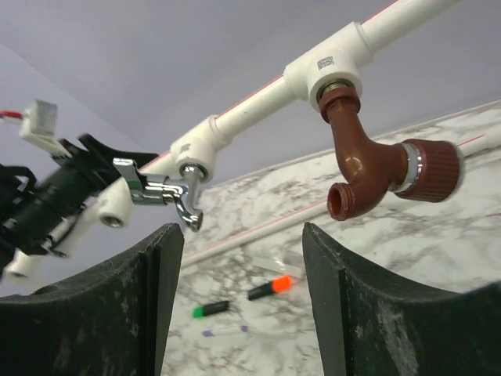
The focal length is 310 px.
Compute the distance along the gripper's forward axis from the finger tips to the copper faucet near 421,170. A rough figure will do.
3 centimetres
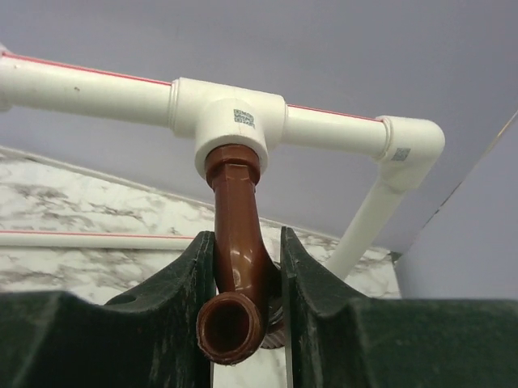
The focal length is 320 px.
Compute the distance along the gripper's forward axis from the finger tips to the white tee fitting near 218,115.
[1] 8 centimetres
[2] 3 centimetres
[3] 5 centimetres
[4] 12 centimetres
3
